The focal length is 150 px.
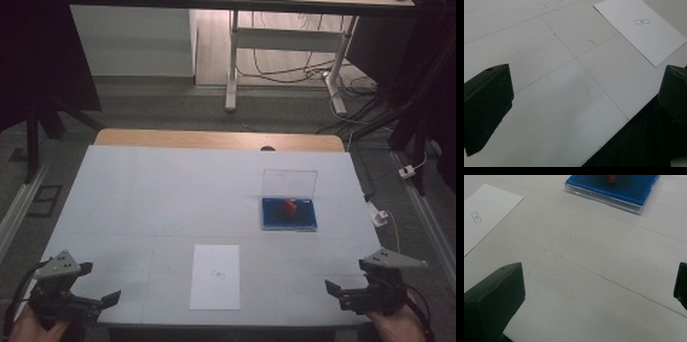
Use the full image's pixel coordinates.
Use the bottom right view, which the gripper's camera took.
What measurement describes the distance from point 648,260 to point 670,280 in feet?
0.109

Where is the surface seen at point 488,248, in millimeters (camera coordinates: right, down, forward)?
(-127, -15, 229)

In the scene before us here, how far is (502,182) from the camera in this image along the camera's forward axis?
0.308 metres

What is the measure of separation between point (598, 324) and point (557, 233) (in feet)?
0.443

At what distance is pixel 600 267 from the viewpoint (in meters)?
0.187

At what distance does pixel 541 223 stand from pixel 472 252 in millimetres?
110

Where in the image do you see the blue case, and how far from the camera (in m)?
(625, 188), 0.228 m

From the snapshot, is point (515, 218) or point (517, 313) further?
point (515, 218)

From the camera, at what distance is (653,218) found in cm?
21.3

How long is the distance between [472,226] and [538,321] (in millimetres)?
197

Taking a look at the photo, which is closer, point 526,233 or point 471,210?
point 526,233

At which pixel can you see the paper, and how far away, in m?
[475, 219], 0.264 m

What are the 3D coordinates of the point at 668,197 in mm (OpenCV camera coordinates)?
(147, -96, 228)

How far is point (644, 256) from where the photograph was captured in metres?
0.187

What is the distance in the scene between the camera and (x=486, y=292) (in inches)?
2.47

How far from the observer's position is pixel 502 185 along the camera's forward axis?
0.302 metres

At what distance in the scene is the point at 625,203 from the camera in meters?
0.221

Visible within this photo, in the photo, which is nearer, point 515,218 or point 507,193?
point 515,218

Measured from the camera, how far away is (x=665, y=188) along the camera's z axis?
238 mm
